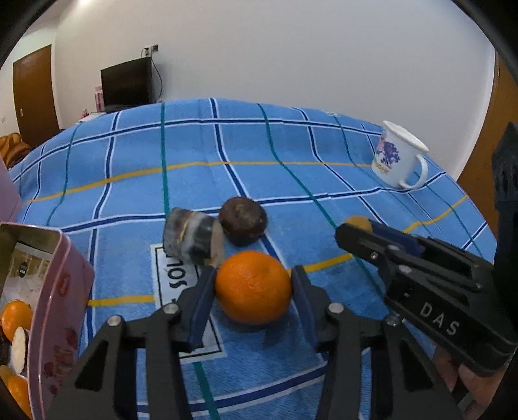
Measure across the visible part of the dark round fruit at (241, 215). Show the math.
Real span: about 4.0 cm
Opposite edges: (232, 197), (254, 241)
Span in pixels = sqrt((254 - 232)^2 + (241 - 197)^2) = 49 px
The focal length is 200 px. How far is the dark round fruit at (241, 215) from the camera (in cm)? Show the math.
Distance from the camera = focal length * real span / span in pixels = 200 * 4.0 / 49 = 16.3 cm
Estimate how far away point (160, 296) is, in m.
0.12
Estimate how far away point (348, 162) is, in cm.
30.9
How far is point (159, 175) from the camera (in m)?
0.21
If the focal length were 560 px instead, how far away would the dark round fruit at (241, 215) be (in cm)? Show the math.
Distance from the camera = focal length * real span / span in pixels = 560 * 4.0 / 49 = 45.7 cm
